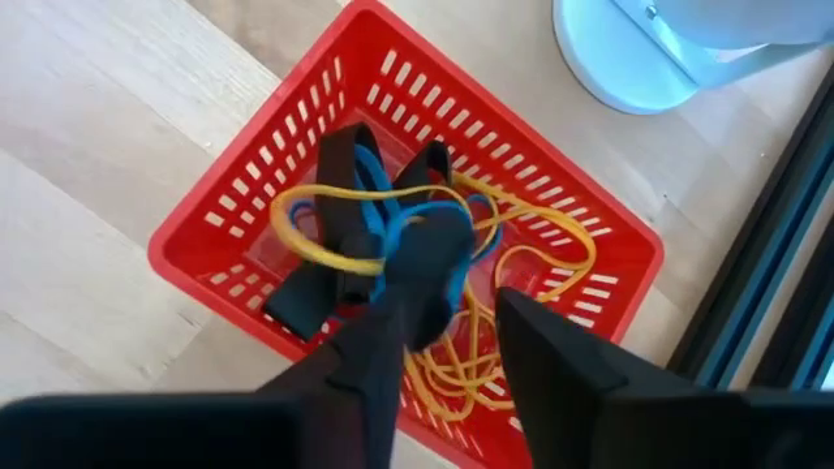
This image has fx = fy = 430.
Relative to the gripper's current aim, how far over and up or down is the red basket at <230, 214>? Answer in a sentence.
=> Relative to where the gripper currently aims, the red basket at <230, 214> lies 3.0 in left and 0.4 in up.
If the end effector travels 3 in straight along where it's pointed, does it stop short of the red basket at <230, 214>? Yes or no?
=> no
